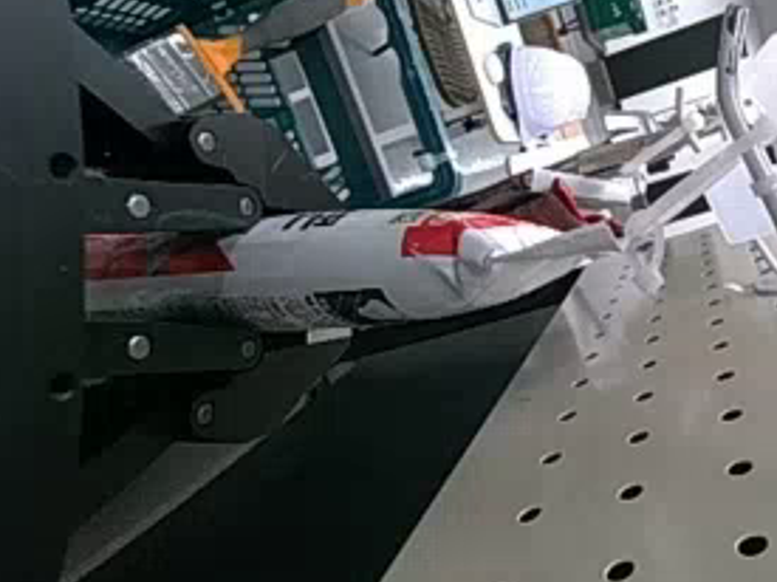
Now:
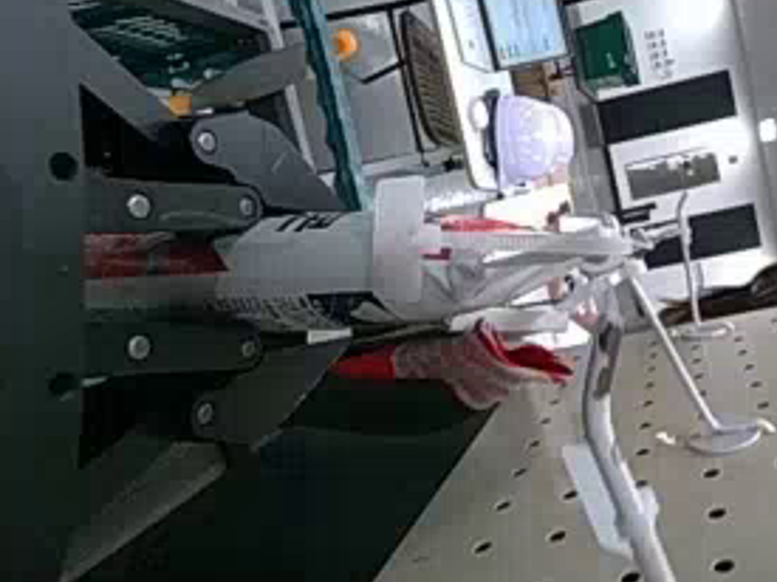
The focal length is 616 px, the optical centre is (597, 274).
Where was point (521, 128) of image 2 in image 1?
[536, 80]
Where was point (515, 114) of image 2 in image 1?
[529, 65]
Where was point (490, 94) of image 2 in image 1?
[502, 48]
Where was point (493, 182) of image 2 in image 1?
[515, 135]
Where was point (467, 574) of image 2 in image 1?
[573, 400]
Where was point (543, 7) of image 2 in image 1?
out of view
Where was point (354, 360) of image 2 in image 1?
hidden
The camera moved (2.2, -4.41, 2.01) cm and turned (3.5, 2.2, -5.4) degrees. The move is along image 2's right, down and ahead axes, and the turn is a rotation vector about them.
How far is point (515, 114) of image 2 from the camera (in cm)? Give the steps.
In image 1: (529, 65)
Lens distortion: small
With the camera's turn undone = (529, 65) rotated by (-3.5, -2.2, 5.4) degrees = (524, 99)
Shift in y = 99 - 114 = -15 px
Pixels from centre = 99 - 274 = -175 px
Depth = (focal length * move down - pixels from centre * move ahead) / shift = (616 * (-4.41) - (-175) * 2.01) / (-15) = (-2716.56 - (-351.75)) / (-15) = -2364.81 / (-15) = 157.7 cm
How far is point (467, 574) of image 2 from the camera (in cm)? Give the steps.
In image 1: (573, 400)
Lens distortion: small
With the camera's turn undone = (573, 400) rotated by (-3.5, -2.2, 5.4) degrees = (535, 436)
Shift in y = 436 - 574 = -138 px
Pixels from centre = 436 - 274 = 162 px
Depth = (focal length * move down - pixels from centre * move ahead) / shift = (616 * (-4.41) - 162 * 2.01) / (-138) = (-2716.56 - 325.62) / (-138) = -3042.18 / (-138) = 22.0 cm
